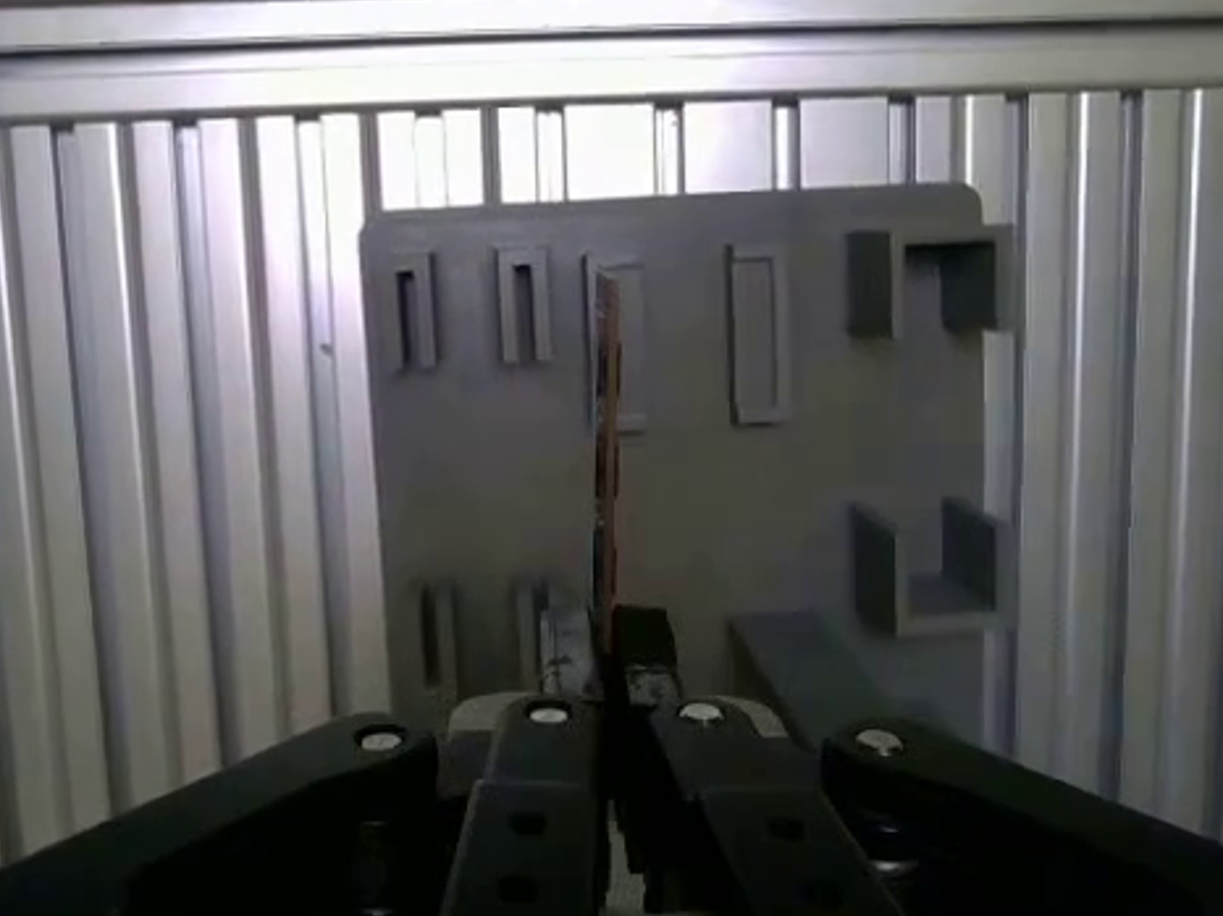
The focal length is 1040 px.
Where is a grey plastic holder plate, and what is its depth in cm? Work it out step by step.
Position in the image: (801, 326)
Edges: (379, 459), (982, 459)
Apparent span = 982 - 379 = 603 px
True span ≈ 20.5 cm
Depth = focal length × true span / apparent span = 1040 × 20.5 / 603 = 35.4 cm
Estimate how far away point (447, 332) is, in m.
0.340
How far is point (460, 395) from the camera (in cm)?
34.3
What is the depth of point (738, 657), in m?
0.357
